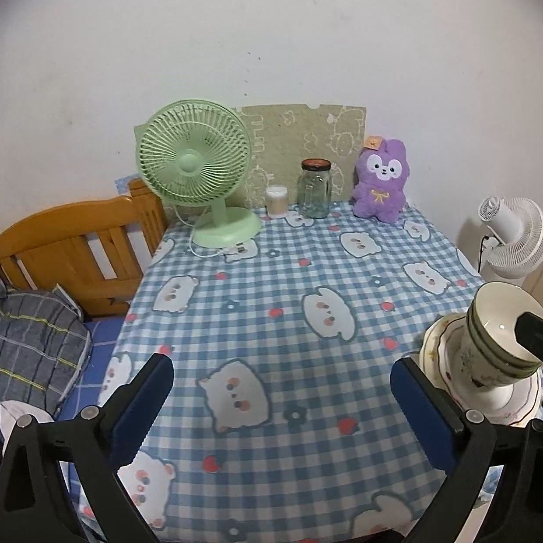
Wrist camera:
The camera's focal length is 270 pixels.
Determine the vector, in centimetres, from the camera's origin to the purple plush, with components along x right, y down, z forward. (24.4, -24.2, 59.3)
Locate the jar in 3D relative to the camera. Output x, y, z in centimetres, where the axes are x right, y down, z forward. (8.1, -21.2, 60.3)
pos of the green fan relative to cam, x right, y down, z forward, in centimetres (-14.4, -19.3, 41.8)
